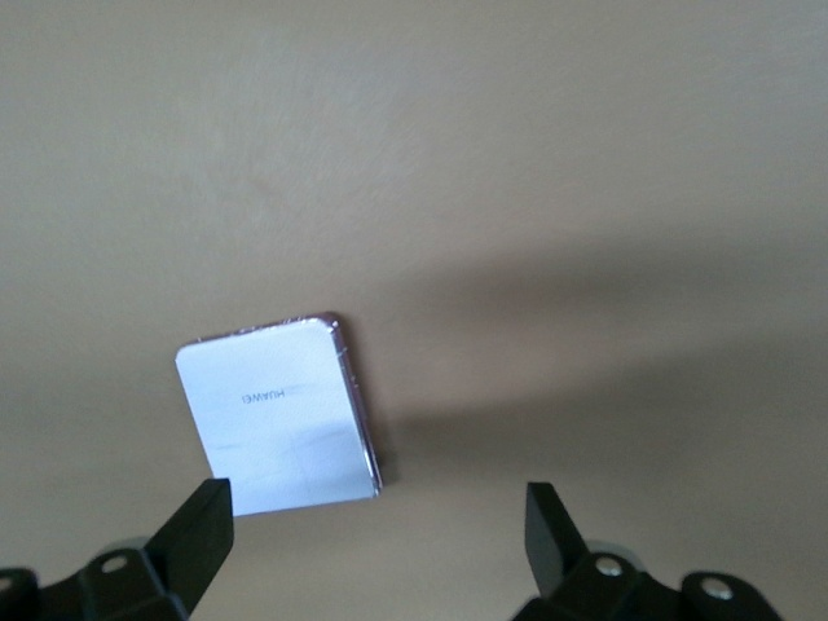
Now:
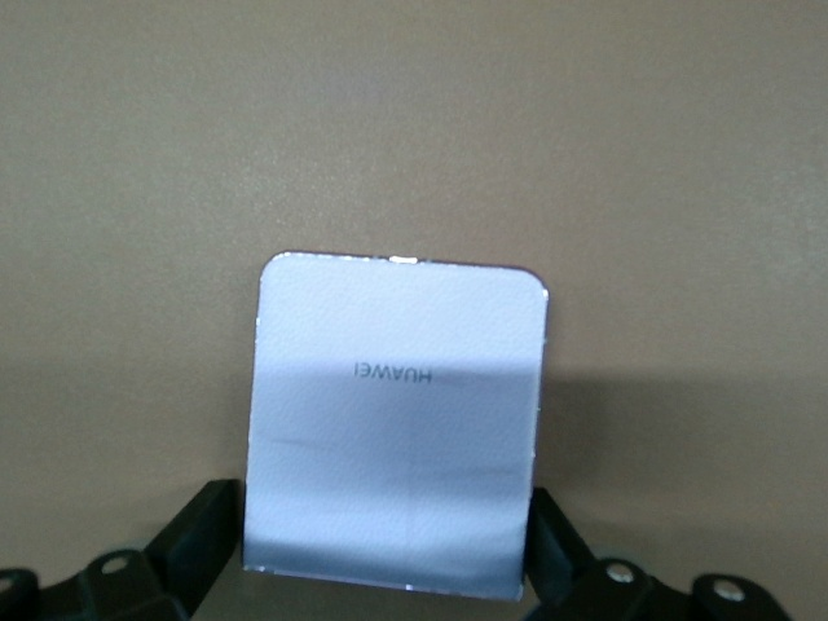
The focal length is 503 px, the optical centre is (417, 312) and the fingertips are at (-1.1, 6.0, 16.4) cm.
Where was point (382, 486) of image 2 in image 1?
[281, 457]
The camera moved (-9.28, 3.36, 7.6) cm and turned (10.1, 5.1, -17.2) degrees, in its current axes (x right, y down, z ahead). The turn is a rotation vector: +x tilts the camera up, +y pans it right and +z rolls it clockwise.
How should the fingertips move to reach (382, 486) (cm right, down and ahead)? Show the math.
Match in image 1: (281, 457)
Lens distortion: small
Without the rotation = (281, 457) rotated by (-10.1, -5.1, 17.2) degrees = (167, 505)
Shift in x = 167 − 382 = -215 px
Pixels from centre = 167 − 417 = -250 px
Depth = (focal length × move right − pixels from centre × move ahead) / shift = (503 × (-9.28) − (-250) × 7.6) / (-215) = (-4667.84 − (-1900)) / (-215) = -2767.84 / (-215) = 12.9 cm
Right of the camera = (x − centre x) × depth / focal length = (382 − 417) × 12.9 / 503 = -0.9 cm
Down from the camera = (y − centre y) × depth / focal length = (486 − 312) × 12.9 / 503 = 4.5 cm
From the fingertips = (right, down, depth) − fingertips = (-0.9, 4.5, 12.9) − (-1.1, 6.0, 16.4) = (0.2, -1.5, -3.5) cm
Between the fingers? no
